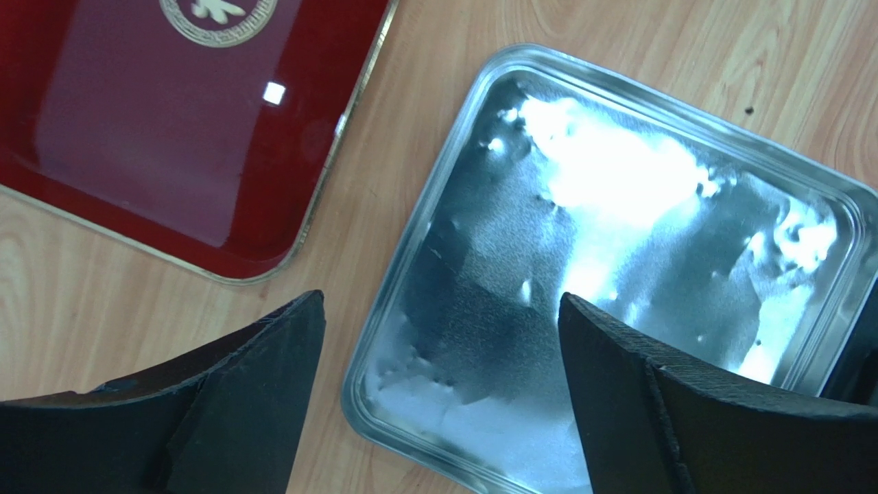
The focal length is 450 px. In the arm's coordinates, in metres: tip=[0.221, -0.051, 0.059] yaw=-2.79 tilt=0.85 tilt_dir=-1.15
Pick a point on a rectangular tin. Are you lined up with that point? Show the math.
Rectangular tin: pixel (605, 196)
Where the gripper would land, going straight down: (452, 290)
Offset right in the image: about 0.067 m
Offset up in the image: about 0.043 m
Image right, in the arm's axes = (cos(yaw), sin(yaw)) = (cos(-2.79), sin(-2.79)) = (-0.939, -0.344)
Image up, in the arm's axes = (-sin(yaw), cos(yaw)) = (0.344, -0.939)
Move = offset right * image right + offset up * image up = 0.067 * (-0.939, -0.344) + 0.043 * (0.344, -0.939) = (-0.048, -0.063) m
New position = tip + move = (0.221, -0.051) + (-0.048, -0.063) = (0.173, -0.114) m
Length of the move = sqrt((-0.048)^2 + (-0.063)^2) = 0.079 m
Lined up (within 0.02 m)? 0.079 >= 0.02, so no
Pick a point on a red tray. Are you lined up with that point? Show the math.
Red tray: pixel (178, 100)
Where the gripper would land, going straight down: (452, 290)
Offset right in the image: about -0.127 m
Offset up in the image: about 0.087 m
Image right, in the arm's axes = (cos(yaw), sin(yaw)) = (cos(-2.79), sin(-2.79)) = (-0.939, -0.344)
Image up, in the arm's axes = (-sin(yaw), cos(yaw)) = (0.344, -0.939)
Move = offset right * image right + offset up * image up = -0.127 * (-0.939, -0.344) + 0.087 * (0.344, -0.939) = (0.149, -0.038) m
New position = tip + move = (0.221, -0.051) + (0.149, -0.038) = (0.370, -0.089) m
Length of the move = sqrt(0.149^2 + (-0.038)^2) = 0.154 m
Lined up (within 0.02 m)? 0.154 >= 0.02, so no
